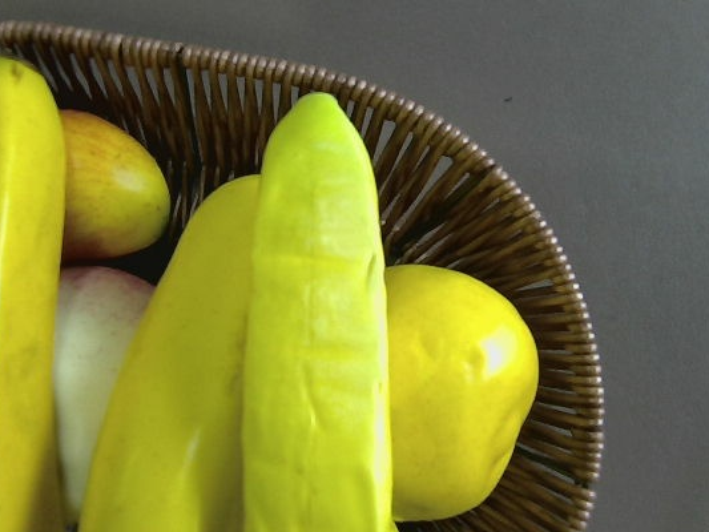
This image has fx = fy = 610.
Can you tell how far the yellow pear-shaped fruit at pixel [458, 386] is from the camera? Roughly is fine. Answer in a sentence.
The yellow pear-shaped fruit at pixel [458, 386] sits about 17 centimeters away.

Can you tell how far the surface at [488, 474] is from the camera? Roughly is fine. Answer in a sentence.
The surface at [488, 474] sits about 18 centimeters away.

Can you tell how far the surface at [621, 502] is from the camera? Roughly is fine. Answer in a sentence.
The surface at [621, 502] sits about 24 centimeters away.

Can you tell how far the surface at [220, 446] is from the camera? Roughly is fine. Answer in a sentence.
The surface at [220, 446] sits about 14 centimeters away.

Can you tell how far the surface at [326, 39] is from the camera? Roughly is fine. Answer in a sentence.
The surface at [326, 39] sits about 24 centimeters away.

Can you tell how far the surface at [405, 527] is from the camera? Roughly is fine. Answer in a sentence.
The surface at [405, 527] sits about 24 centimeters away.

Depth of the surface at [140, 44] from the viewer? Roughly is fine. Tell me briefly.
About 20 centimeters from the camera.

